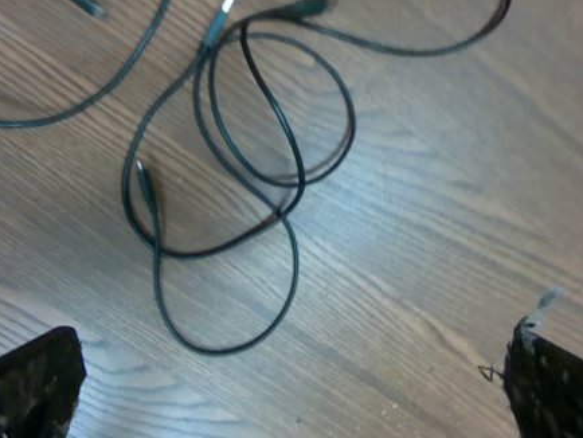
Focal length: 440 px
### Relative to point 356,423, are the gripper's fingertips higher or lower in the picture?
Higher

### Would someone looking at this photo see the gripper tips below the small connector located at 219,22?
Yes

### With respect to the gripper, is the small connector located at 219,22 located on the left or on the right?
Left

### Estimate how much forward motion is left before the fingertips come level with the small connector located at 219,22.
288 millimetres

